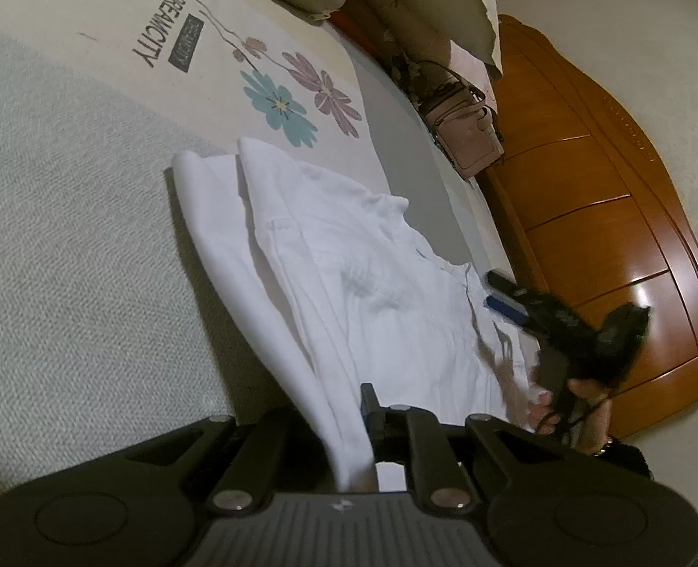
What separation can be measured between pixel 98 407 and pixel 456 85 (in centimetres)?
84.6

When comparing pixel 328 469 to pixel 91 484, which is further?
pixel 328 469

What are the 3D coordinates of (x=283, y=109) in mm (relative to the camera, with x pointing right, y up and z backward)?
(-45, 120, -233)

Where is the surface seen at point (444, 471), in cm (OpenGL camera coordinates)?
(1.9, -3.8, -6.6)

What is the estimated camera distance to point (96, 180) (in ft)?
0.314

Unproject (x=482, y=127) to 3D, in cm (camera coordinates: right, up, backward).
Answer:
(30.2, 35.6, -75.2)

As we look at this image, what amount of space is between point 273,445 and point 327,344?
4.2 cm

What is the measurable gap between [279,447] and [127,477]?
1.40 inches

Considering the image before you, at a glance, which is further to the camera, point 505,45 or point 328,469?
point 505,45

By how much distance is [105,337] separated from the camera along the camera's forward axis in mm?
83

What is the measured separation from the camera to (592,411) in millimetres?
299

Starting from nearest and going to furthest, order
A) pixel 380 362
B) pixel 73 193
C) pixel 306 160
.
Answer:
pixel 73 193
pixel 380 362
pixel 306 160

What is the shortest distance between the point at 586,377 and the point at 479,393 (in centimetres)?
13.2

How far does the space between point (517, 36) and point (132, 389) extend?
1835mm

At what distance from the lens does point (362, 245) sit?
0.195 metres

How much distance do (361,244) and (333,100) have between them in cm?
20.2

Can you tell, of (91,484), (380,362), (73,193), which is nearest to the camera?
(91,484)

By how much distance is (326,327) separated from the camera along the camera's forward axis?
12.2 centimetres

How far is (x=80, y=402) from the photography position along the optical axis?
7.0cm

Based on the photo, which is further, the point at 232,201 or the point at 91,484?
the point at 232,201

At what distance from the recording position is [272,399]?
0.123m

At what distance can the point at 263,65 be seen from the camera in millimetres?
238

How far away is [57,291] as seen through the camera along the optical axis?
7.5 centimetres
